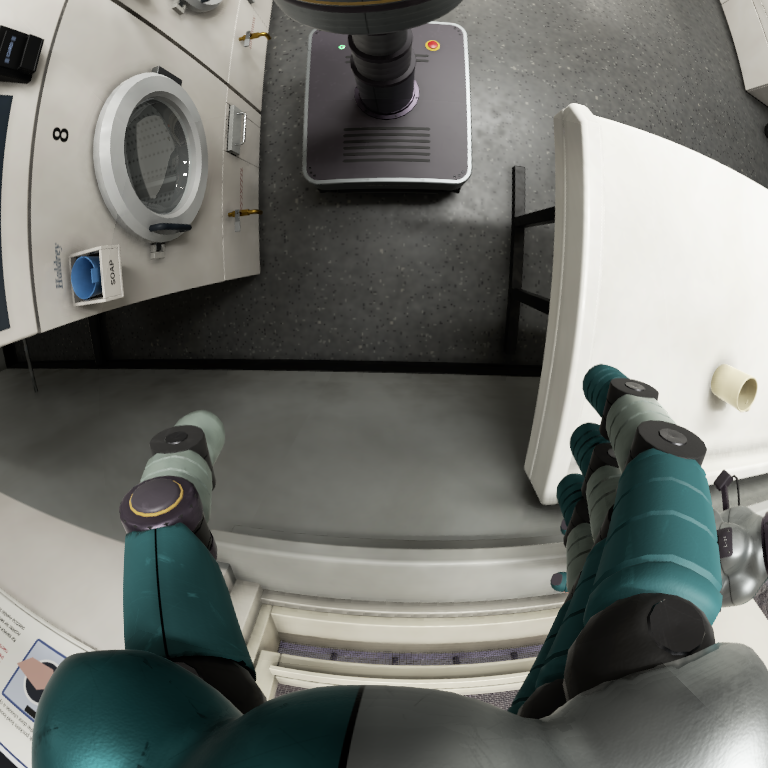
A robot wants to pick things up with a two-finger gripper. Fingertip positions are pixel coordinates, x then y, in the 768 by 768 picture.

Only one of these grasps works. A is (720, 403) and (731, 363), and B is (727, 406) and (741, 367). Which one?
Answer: B

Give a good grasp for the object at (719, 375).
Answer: [[725, 405], [739, 367]]

